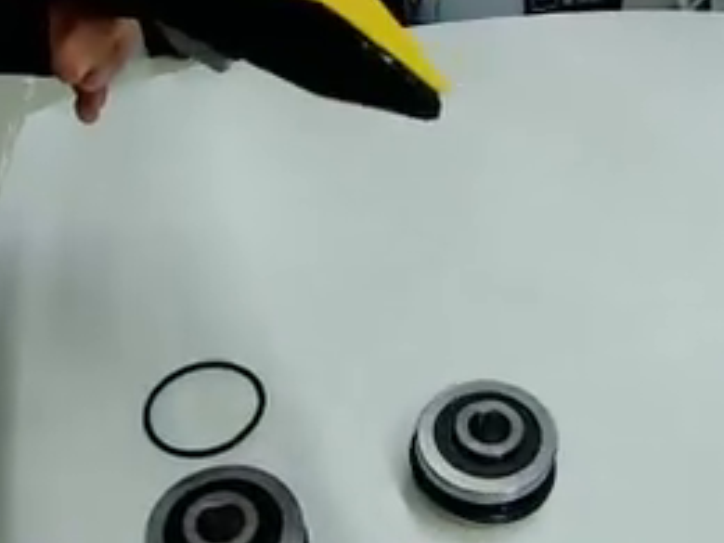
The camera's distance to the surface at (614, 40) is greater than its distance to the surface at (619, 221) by 317 mm.
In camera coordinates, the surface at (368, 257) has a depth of 264 mm.
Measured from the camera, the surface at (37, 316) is 238 mm away.
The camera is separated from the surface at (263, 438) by 183 mm.
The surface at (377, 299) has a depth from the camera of 239 mm.
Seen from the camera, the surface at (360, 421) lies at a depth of 188 mm.
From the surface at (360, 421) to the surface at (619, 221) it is 179 mm.
